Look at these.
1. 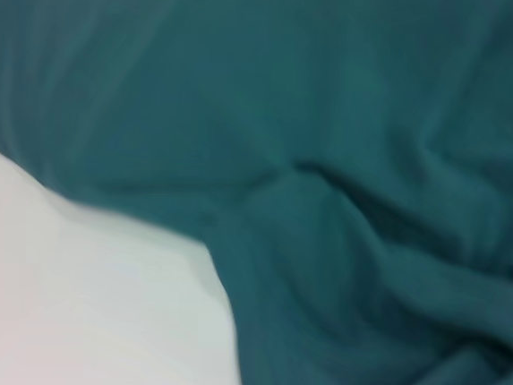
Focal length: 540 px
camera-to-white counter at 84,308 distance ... 295mm
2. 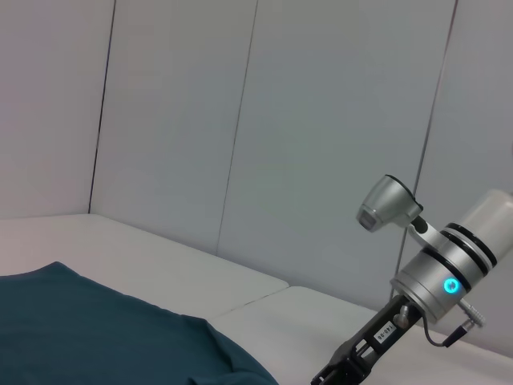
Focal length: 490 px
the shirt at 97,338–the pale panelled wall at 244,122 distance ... 569mm
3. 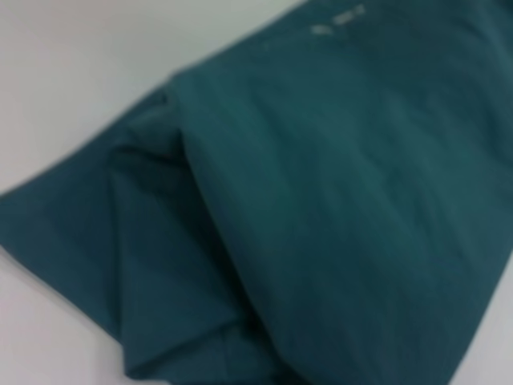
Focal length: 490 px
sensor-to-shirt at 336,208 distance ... 267mm
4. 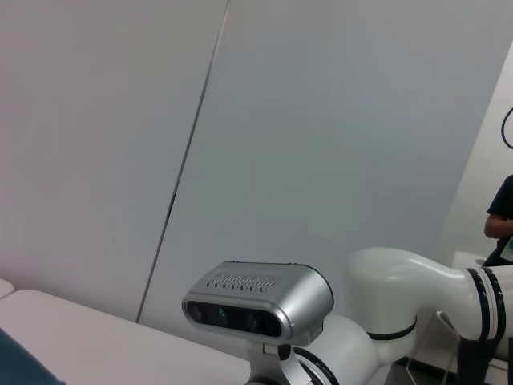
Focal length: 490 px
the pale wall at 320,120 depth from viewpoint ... 691mm
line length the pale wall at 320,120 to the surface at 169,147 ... 223mm
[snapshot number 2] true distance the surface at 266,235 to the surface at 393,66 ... 405mm
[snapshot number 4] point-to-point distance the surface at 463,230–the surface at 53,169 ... 2723mm
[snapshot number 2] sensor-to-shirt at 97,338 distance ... 591mm
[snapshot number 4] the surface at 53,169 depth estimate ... 738mm
